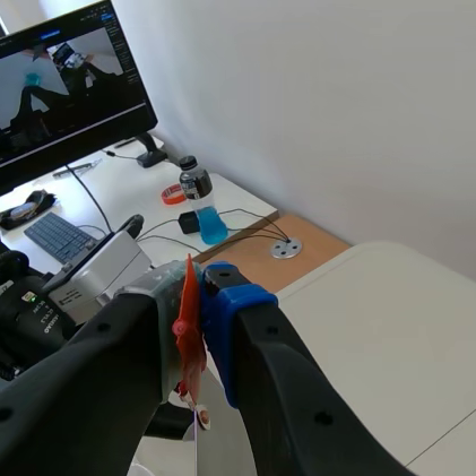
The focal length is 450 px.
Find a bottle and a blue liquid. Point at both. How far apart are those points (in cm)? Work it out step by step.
Bottle: pixel (196, 181), depth ~ 100.9 cm
Blue liquid: pixel (213, 231), depth ~ 111.1 cm
Difference in the image plane ~ 10.9 cm
Depth difference = 111.1 - 100.9 = 10.2 cm
Distance = sqrt(difference in the image plane**2 + depth difference**2) = sqrt(10.9**2 + 10.2**2) = 14.9 cm
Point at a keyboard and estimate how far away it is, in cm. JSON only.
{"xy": [54, 234], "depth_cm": 135.2}
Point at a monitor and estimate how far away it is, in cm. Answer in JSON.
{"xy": [15, 107], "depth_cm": 122.2}
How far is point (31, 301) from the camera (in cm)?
26.9
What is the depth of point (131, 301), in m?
0.102
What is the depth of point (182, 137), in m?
1.573
